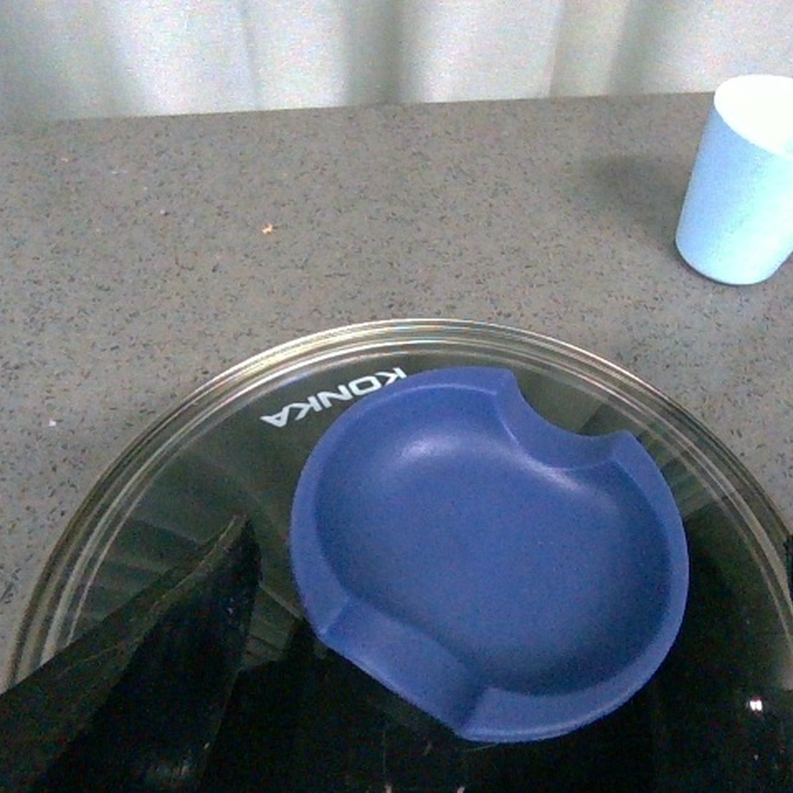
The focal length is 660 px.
In the camera image, does the cup fail to be on the gripper's left?
Answer: yes
Taking min over x of the image's centre point and the cup, which would be picked, the object or the centre?
Answer: the centre
